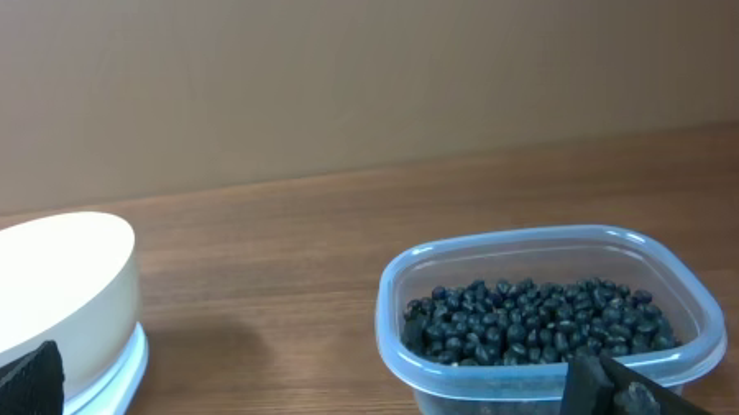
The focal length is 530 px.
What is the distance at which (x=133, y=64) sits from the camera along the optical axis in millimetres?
578

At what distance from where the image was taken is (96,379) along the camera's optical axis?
31.7 centimetres

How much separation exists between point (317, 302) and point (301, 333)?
3.5 cm

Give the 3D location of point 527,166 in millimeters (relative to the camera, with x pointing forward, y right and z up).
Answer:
(583, 167, 44)

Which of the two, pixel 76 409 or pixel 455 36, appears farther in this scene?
pixel 455 36

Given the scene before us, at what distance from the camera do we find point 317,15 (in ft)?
1.815

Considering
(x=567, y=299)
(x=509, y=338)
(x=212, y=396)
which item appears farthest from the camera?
(x=212, y=396)

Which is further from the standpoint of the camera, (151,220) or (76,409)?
(151,220)

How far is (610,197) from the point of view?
503mm

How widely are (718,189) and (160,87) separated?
22.38 inches

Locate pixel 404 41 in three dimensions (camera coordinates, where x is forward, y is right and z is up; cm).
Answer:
(56.7, 3.7, 17.7)

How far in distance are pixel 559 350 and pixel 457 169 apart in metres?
0.338

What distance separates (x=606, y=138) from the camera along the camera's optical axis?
61.2cm

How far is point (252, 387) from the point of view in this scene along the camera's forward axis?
13.88 inches

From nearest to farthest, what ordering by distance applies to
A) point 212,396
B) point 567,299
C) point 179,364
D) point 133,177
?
1. point 567,299
2. point 212,396
3. point 179,364
4. point 133,177

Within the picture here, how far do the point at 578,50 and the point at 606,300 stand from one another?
35.0 cm

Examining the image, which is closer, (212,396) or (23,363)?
(23,363)

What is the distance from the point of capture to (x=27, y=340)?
0.260 meters

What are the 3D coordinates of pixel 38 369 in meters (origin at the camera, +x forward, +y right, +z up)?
(0.083, -0.054, -0.027)

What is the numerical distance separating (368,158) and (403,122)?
60mm

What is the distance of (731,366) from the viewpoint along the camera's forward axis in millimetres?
324

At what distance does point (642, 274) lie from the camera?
31.5cm

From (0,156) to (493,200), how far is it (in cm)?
60.0
